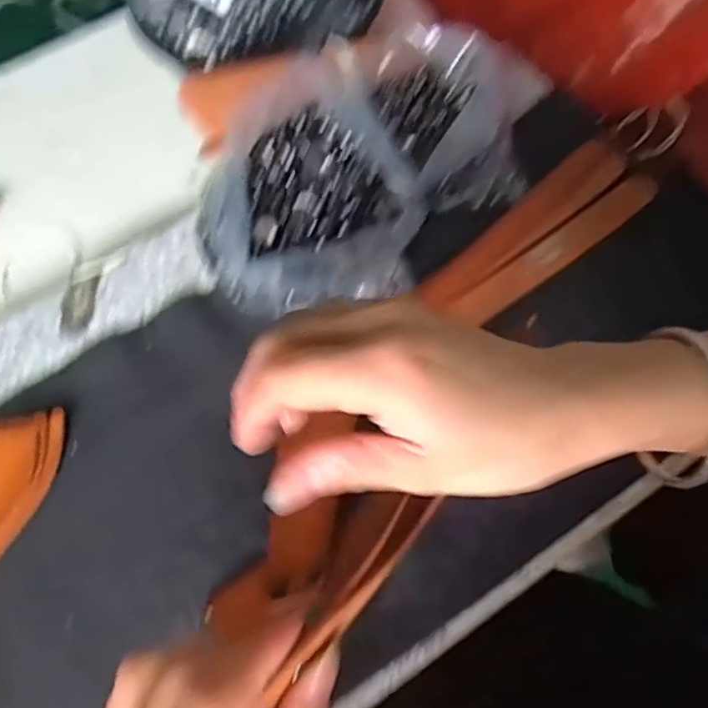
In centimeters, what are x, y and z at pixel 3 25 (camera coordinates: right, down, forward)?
(-92.0, -86.1, 170.0)

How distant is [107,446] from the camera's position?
1.094ft

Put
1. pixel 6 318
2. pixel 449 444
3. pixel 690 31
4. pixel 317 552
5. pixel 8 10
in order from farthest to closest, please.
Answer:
pixel 8 10, pixel 690 31, pixel 6 318, pixel 317 552, pixel 449 444

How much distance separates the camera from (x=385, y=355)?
0.18 meters

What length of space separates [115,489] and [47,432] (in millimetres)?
49

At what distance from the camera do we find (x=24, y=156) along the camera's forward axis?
17.49 inches

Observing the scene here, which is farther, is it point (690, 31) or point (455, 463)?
point (690, 31)

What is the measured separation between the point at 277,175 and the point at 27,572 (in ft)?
0.81

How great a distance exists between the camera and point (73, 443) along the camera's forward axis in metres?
0.34

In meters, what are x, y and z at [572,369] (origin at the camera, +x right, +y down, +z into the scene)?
(0.076, 0.006, 0.205)

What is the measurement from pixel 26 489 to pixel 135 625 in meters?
0.09

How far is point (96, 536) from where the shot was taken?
1.035 feet

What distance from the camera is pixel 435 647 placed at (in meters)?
0.28

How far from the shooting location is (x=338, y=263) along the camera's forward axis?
318mm

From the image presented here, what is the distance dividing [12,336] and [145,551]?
15.9cm

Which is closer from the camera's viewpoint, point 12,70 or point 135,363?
point 135,363

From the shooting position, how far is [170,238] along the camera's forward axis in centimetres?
39.6

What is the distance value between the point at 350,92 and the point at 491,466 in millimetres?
249

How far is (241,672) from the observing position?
0.17 m

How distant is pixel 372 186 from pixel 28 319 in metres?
0.22

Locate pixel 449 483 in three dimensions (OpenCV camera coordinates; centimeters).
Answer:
(3.1, 4.1, 18.8)

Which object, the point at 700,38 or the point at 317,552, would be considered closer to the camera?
the point at 317,552

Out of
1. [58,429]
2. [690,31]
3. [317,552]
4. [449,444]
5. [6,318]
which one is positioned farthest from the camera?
[690,31]
